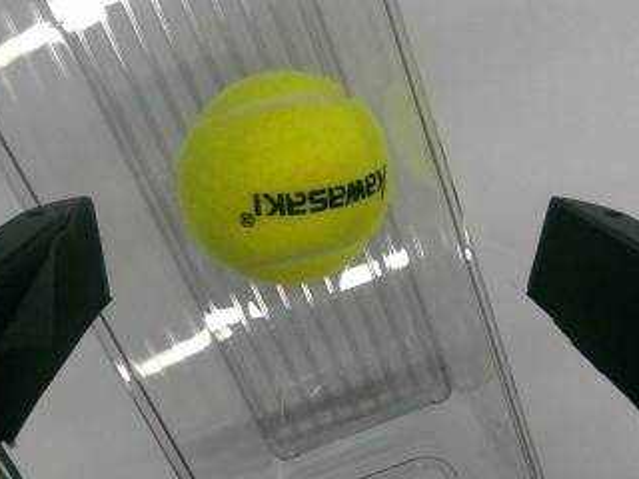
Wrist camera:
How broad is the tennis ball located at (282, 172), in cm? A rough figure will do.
Approx. 6 cm.
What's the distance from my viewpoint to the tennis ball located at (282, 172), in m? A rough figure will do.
Approx. 0.11 m.
